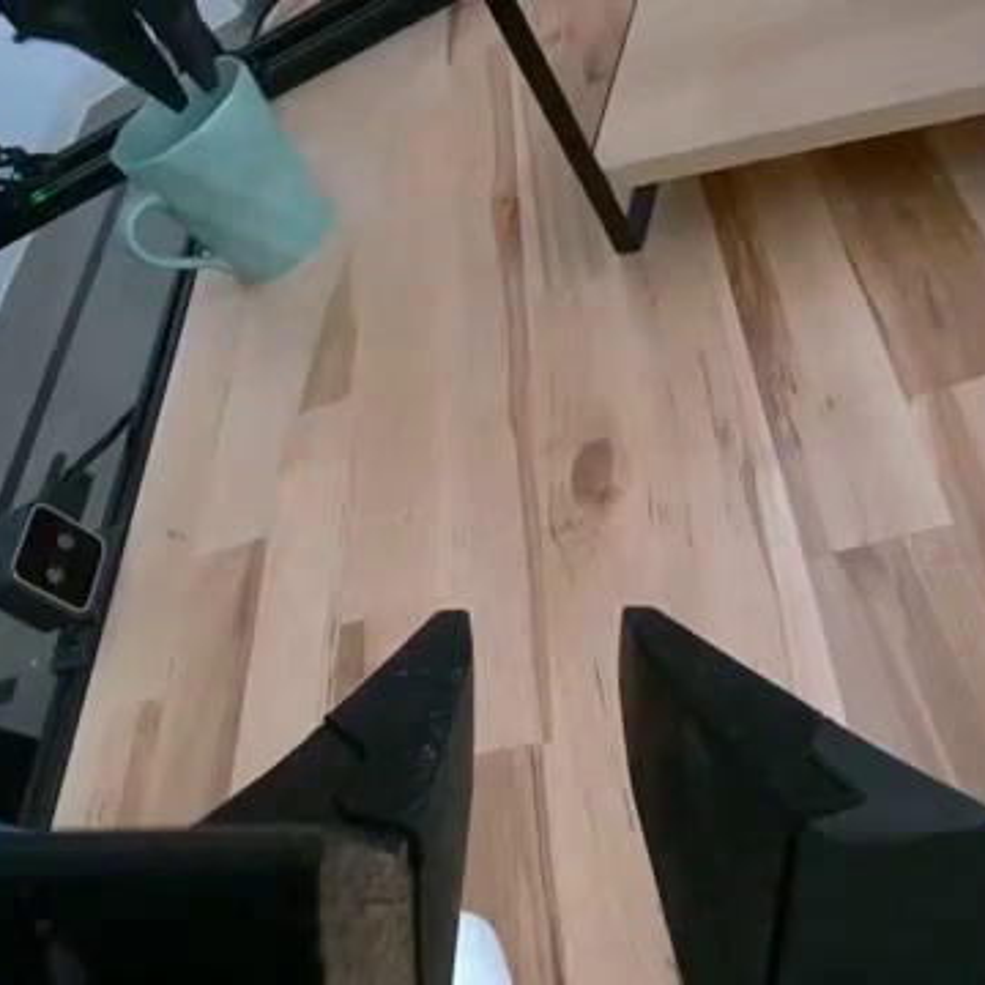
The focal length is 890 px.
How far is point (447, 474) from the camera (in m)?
0.37
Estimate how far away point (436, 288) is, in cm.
45.0
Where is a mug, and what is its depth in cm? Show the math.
Pixel: (228, 168)
Endpoints: (126, 242), (289, 143)
Span in the image = √((289 - 126)² + (242 - 143)²) = 191 px
Actual span ≈ 10.8 cm
Depth = focal length · actual span / span in the image = 890 · 10.8 / 191 = 50.3 cm
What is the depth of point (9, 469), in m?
2.36
